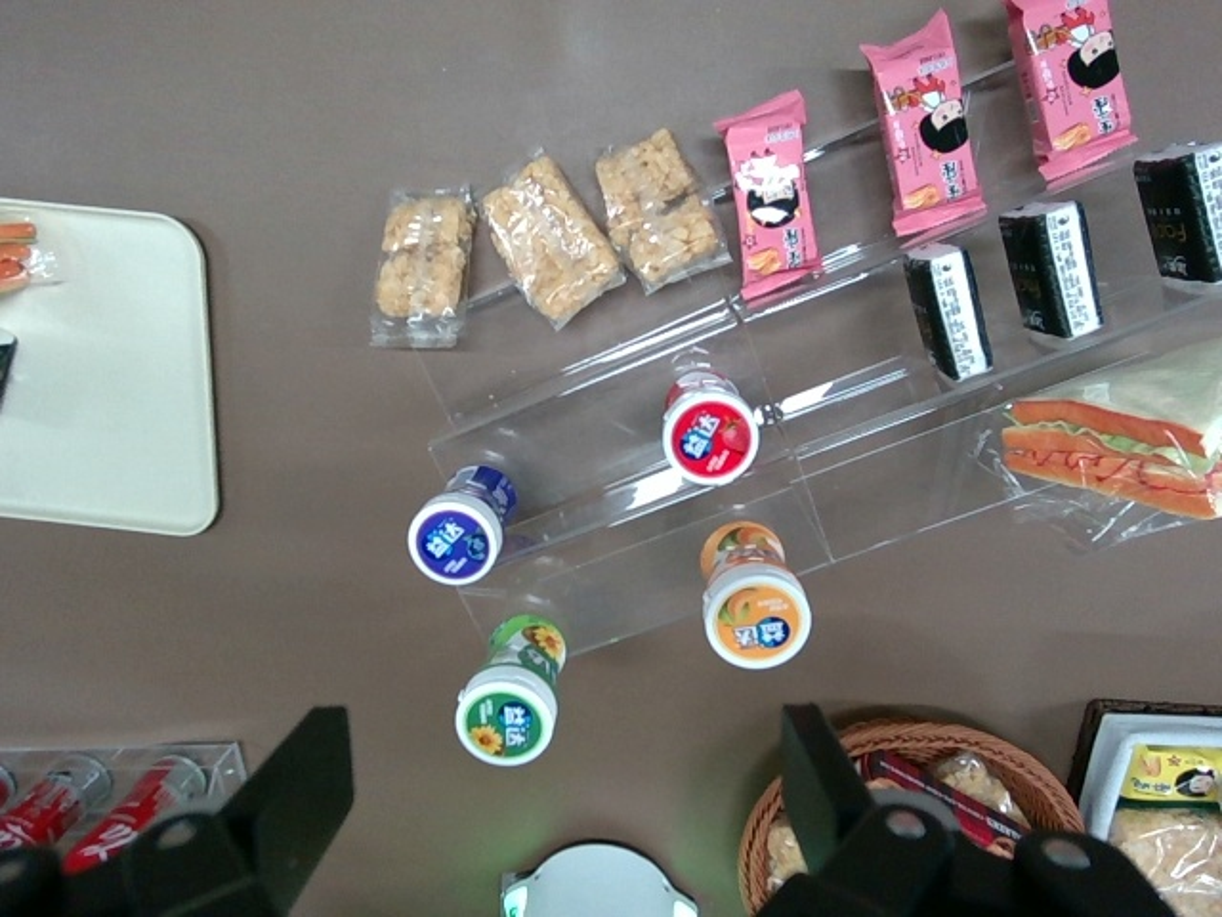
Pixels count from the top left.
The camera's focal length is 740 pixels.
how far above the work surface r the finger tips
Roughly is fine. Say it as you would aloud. Forty-five centimetres
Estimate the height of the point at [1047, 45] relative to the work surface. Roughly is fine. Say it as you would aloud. Six centimetres
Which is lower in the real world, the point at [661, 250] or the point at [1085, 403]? The point at [661, 250]
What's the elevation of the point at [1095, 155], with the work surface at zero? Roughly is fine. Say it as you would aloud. Six centimetres
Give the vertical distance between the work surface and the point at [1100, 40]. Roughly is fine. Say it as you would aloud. Six centimetres
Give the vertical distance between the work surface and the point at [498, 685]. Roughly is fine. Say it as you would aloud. Twenty-three centimetres
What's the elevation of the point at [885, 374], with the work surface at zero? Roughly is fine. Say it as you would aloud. Zero centimetres
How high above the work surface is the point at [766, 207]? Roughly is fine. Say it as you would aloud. Six centimetres
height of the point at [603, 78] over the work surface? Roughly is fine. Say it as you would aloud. Zero centimetres
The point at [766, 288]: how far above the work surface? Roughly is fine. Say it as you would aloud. Five centimetres
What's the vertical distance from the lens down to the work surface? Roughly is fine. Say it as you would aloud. Fifty-eight centimetres
